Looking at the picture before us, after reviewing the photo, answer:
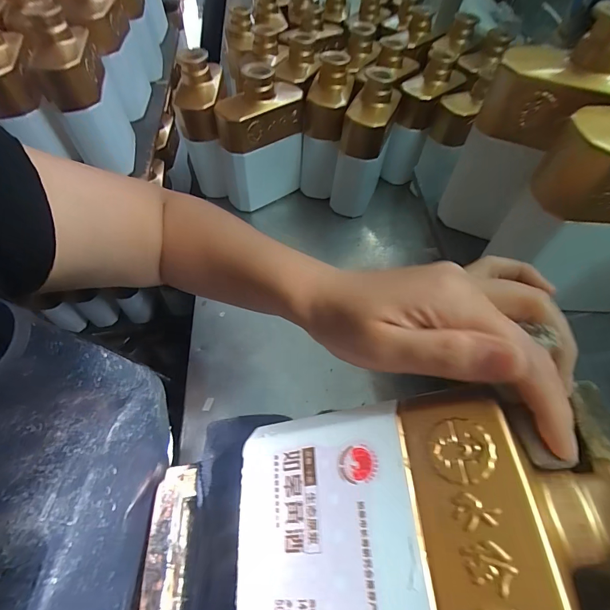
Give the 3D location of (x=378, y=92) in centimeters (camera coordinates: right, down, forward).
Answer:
(8.2, -23.7, 40.6)

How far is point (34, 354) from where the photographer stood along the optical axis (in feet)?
0.462

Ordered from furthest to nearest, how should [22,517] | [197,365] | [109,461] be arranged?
[197,365] → [109,461] → [22,517]

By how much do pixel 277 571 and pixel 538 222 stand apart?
25.4cm

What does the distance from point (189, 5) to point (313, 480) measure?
1.459 meters

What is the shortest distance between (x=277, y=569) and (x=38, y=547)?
0.381ft

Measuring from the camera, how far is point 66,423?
0.594 feet

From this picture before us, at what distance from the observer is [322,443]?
188 mm

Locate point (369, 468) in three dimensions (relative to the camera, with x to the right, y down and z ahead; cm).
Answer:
(3.0, 7.7, 17.0)

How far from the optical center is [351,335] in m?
0.177

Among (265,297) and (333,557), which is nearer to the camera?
(333,557)

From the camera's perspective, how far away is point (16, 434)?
15.7cm

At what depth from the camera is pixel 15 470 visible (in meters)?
0.165

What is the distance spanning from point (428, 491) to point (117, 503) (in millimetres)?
178

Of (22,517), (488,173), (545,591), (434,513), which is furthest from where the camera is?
(488,173)

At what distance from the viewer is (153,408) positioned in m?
0.238

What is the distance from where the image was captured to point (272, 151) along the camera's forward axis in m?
0.465

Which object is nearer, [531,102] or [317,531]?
[317,531]

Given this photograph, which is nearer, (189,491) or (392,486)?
(392,486)

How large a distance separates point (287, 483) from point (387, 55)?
0.499 metres

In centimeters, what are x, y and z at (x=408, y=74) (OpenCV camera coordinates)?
(13.5, -30.2, 47.5)

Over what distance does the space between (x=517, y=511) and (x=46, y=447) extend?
0.210 m

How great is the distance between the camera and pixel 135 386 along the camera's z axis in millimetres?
218
